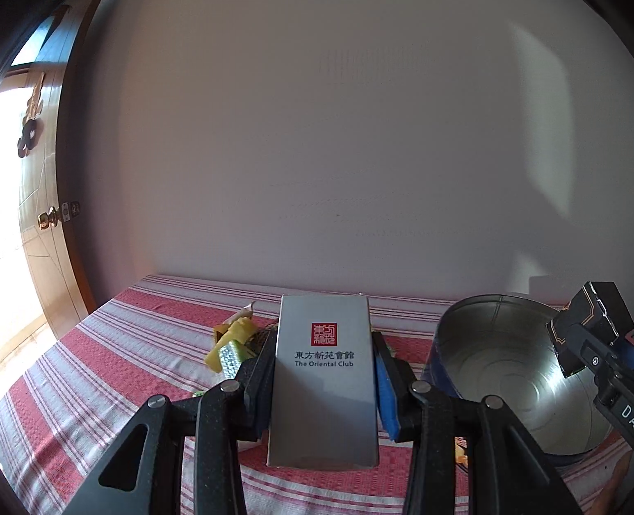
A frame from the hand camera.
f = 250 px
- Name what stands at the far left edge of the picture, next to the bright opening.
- It is an open wooden door with a round knob.
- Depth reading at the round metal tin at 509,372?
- Judging by eye, the round metal tin at 509,372 is 8.5 inches from the camera.
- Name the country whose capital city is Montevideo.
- Uruguay
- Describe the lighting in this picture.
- Dim room, bright daylight from the left
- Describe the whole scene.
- Black gripper jaws hold a pale upright box with a red square emblem above a table covered in a red and white striped cloth. An open round metal container and a black box are on the right, with some small yellow and green items to the left of the held box. A plain wall is behind the table, and an open wooden door lets in daylight on the left.
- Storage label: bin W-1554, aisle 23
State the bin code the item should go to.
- W-1554
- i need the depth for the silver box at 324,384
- The camera depth at the silver box at 324,384 is 3.1 inches.
